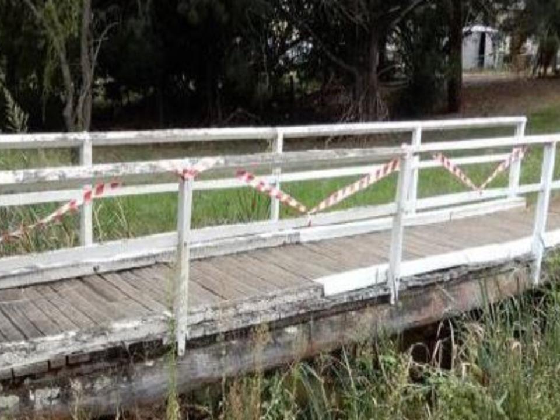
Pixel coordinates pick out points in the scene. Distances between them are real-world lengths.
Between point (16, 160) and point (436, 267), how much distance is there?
470 cm

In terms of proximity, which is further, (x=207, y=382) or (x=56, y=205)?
(x=56, y=205)

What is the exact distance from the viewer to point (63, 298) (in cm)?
502

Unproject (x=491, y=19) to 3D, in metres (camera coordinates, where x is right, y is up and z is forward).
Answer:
(5.25, 4.73, 19.13)

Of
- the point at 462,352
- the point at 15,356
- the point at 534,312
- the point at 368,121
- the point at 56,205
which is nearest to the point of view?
the point at 15,356

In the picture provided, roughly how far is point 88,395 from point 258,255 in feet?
7.38

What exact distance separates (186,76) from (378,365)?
615 inches

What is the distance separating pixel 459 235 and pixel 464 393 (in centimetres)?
324

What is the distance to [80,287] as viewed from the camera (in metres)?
5.25

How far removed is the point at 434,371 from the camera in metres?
4.29

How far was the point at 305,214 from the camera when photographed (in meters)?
6.47

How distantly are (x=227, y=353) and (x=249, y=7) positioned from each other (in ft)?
41.6

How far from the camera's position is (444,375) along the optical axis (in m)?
4.33

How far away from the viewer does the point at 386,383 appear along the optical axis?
13.8ft

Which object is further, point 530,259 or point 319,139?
point 319,139

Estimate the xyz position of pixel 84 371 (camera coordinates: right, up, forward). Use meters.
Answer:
(-1.06, -0.87, 4.15)

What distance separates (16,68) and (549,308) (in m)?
15.5

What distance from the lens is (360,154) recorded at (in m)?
5.23

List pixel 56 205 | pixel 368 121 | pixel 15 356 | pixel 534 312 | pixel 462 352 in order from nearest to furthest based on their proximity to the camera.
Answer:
pixel 15 356
pixel 462 352
pixel 534 312
pixel 56 205
pixel 368 121

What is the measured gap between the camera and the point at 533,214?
8268mm

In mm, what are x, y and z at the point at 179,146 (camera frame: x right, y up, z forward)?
(-2289, 1440, 17470)

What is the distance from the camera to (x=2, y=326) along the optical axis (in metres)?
4.53
